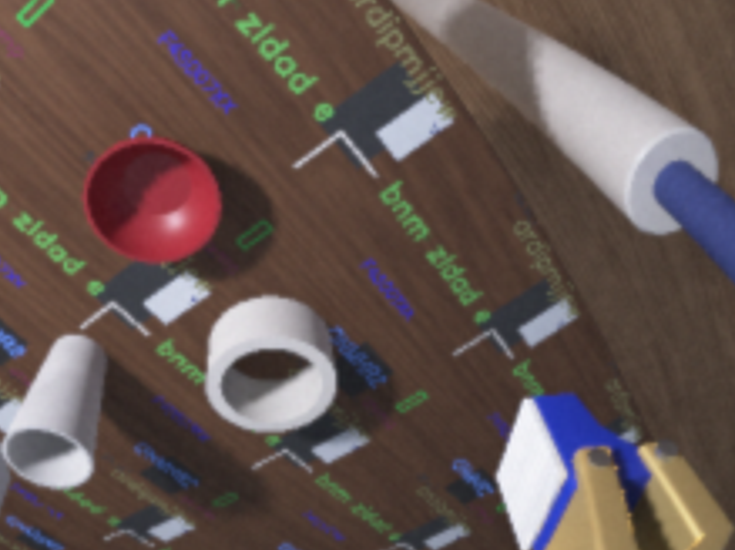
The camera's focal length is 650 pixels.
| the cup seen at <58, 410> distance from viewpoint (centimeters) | 40.2 |
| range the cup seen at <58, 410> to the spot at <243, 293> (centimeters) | 16.2 |
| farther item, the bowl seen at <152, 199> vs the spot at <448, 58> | spot at <448, 58> |
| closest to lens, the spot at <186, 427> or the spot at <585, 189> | spot at <186, 427> |
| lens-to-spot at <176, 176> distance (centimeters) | 41.7 |
